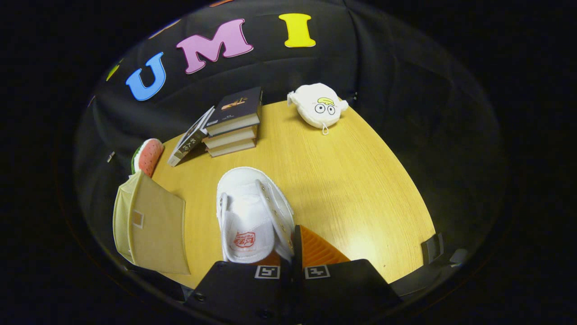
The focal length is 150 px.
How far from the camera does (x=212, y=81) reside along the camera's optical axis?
1.679 ft

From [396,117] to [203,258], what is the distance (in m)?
1.03

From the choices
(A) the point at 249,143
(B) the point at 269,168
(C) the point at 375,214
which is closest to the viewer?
(C) the point at 375,214

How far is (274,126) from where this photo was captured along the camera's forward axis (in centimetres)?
49.5

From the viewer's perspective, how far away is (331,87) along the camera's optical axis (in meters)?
0.72

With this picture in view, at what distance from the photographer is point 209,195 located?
0.35 meters

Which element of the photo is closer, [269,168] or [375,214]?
[375,214]

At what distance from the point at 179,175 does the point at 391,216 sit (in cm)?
64.5

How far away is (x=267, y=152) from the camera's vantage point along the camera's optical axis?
41.4cm

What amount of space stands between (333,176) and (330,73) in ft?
2.33

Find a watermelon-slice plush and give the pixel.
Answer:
(148, 155)

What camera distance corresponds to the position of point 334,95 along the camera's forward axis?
39.7 cm

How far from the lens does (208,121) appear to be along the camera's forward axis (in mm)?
372

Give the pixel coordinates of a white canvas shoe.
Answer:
[252,216]

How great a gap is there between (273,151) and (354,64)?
31.27 inches

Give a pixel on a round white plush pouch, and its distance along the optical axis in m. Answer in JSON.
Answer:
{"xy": [318, 106], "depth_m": 0.385}

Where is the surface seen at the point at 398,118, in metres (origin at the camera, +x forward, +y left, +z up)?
(0.608, -0.576, 0.308)

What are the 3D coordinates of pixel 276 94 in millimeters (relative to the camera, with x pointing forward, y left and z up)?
(676, 84, 442)

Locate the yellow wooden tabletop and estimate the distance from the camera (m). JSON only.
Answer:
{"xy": [342, 181], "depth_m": 0.309}

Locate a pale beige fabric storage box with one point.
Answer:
[151,230]

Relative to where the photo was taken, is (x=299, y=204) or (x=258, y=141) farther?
(x=258, y=141)

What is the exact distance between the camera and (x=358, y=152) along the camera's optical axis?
349 mm
